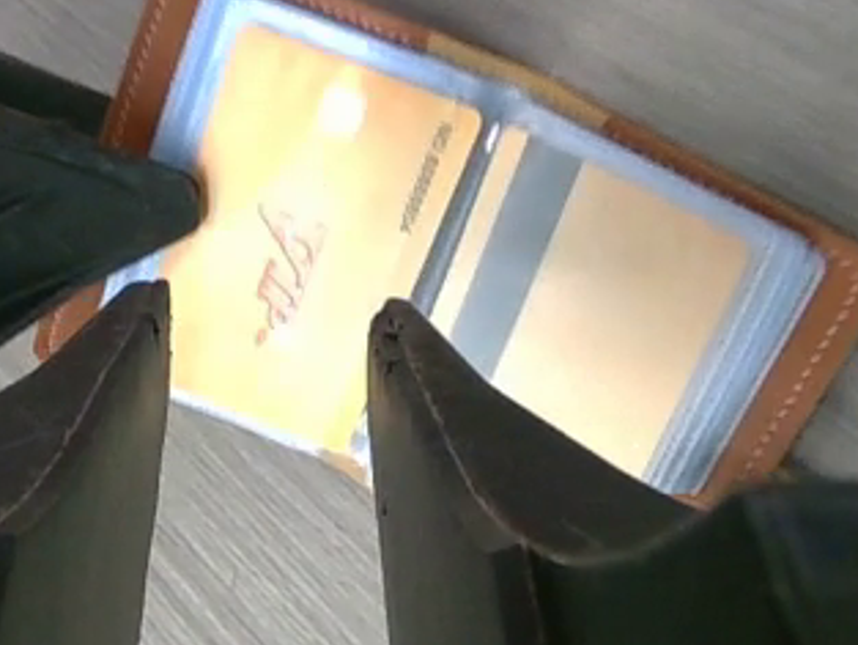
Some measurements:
The side of the image the tan credit card at [330, 160] must move toward to reach the leather at [837, 317] is the right.
In this shot, the vertical image direction of the leather at [837, 317] with respect to the tan credit card at [330, 160] is down.
